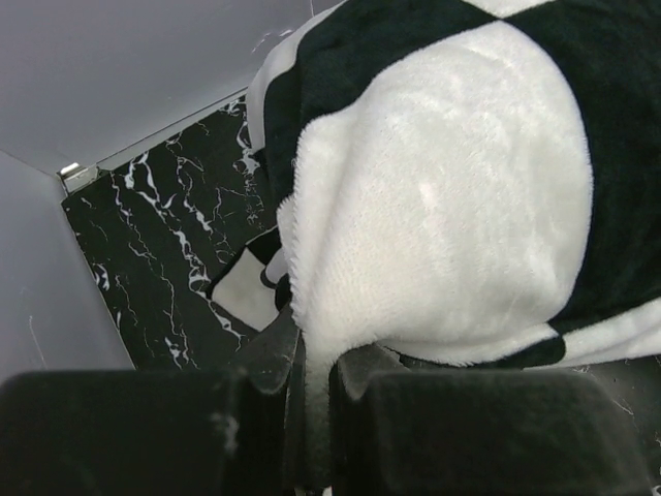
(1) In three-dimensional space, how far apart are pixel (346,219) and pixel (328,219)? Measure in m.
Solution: 0.008 m
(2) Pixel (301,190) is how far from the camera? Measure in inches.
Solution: 4.5 in
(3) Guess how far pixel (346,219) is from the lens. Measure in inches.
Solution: 4.0 in
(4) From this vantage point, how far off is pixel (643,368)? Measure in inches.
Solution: 16.6 in
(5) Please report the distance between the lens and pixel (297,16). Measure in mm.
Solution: 497 mm
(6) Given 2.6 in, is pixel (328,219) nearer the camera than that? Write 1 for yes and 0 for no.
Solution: 0
